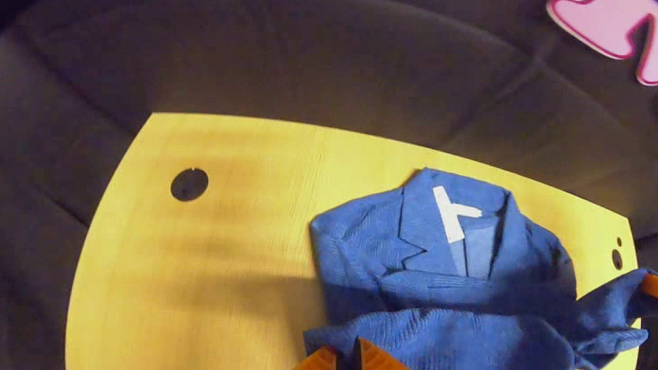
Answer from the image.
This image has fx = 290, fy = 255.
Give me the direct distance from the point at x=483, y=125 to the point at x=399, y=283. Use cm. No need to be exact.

Around 27 centimetres.

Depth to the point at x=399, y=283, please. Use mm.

Maybe 319 millimetres.

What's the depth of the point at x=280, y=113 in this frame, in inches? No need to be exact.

17 inches, roughly.

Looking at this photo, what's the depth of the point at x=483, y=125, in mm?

It's about 356 millimetres away.

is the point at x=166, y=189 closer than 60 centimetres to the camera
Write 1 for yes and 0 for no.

1

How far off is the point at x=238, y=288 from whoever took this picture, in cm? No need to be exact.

About 32 centimetres.

